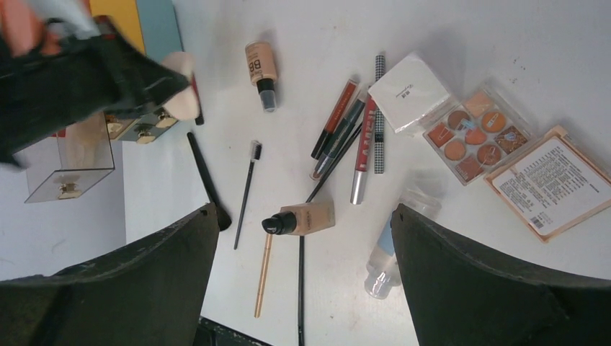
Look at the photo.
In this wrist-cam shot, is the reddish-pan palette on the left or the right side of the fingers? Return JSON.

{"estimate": "right"}

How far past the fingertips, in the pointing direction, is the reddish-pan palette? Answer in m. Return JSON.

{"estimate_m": 0.123}

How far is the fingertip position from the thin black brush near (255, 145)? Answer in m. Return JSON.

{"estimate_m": 0.327}

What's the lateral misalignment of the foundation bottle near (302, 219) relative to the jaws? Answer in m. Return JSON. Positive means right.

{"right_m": -0.004}

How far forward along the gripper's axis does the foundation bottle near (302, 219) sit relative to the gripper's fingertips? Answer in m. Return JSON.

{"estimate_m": 0.091}

